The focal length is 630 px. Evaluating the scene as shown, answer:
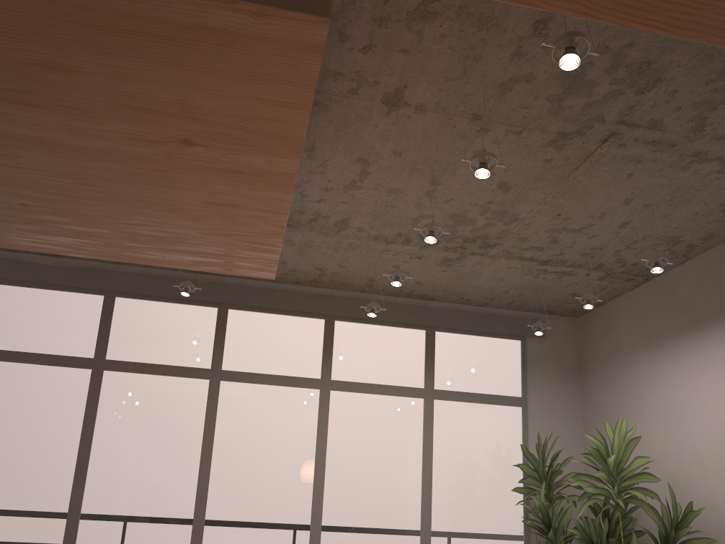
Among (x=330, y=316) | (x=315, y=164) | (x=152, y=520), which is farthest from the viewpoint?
(x=330, y=316)

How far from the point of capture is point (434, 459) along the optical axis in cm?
586

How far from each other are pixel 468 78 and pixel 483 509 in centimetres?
414

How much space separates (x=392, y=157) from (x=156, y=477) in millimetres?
3448

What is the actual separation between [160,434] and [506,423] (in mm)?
3271

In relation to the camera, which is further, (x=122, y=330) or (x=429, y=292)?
(x=429, y=292)

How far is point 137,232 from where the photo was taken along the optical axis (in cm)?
321

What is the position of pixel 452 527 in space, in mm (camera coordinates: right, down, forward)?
(837, 2362, 5670)

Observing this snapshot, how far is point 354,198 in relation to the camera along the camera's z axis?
4440 mm

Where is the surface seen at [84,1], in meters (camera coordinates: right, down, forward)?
(-0.75, -0.73, 1.78)

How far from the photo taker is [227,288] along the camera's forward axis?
5976mm

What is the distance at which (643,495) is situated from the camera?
430 cm

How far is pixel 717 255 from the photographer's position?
15.9ft

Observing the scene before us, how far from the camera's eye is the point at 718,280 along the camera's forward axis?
4.78m

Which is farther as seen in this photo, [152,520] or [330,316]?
[330,316]

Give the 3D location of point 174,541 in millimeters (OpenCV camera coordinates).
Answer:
(-1602, 2283, 5162)

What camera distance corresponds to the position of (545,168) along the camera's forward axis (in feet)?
13.0

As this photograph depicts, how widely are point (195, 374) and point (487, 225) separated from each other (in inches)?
115

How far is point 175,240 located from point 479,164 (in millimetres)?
1584

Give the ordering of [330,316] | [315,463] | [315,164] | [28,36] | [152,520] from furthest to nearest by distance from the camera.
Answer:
[330,316] > [315,463] > [152,520] > [315,164] > [28,36]

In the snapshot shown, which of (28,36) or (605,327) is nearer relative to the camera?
(28,36)

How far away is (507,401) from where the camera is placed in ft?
20.3

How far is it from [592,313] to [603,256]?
1449mm
